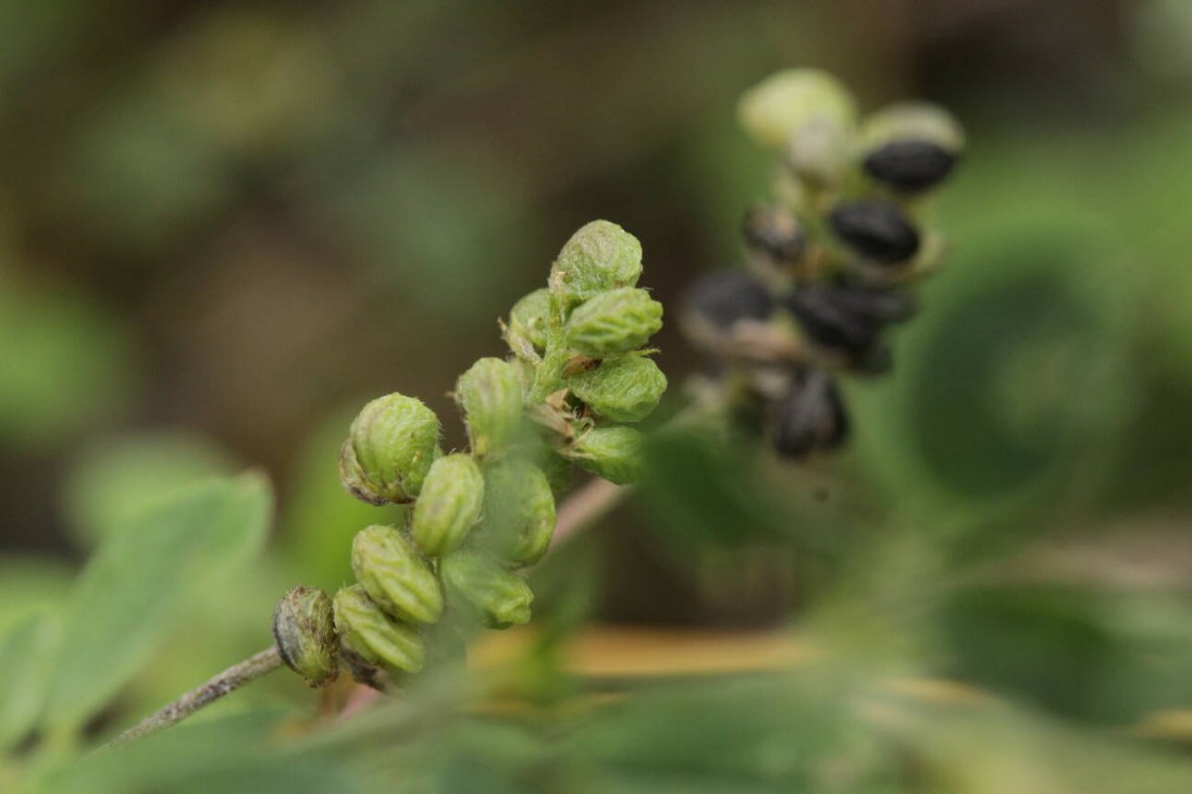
Tell me the distance from the camera to the cluster of green seed pods at (x=488, y=477). Roughly is fine.
Answer: The estimated depth of the cluster of green seed pods at (x=488, y=477) from the camera is 0.04 m.
Need depth of the green seed pod at (x=794, y=106) from the camera. Roughly is fine.
Answer: The range from the camera to the green seed pod at (x=794, y=106) is 0.05 m.
What's the 3D distance the green leaf at (x=149, y=587) to the green seed pod at (x=794, y=106)? Roughly is fine.
Answer: The direct distance between the green leaf at (x=149, y=587) and the green seed pod at (x=794, y=106) works out to 0.02 m.
Estimate how far from the lens the black seed pod at (x=848, y=317) is. Roughly is fine.
Answer: From where the picture was taken, the black seed pod at (x=848, y=317) is about 0.05 m away.
How long do you think the cluster of green seed pods at (x=488, y=477) is? Roughly is fine.
Answer: The longest visible dimension of the cluster of green seed pods at (x=488, y=477) is 0.01 m.
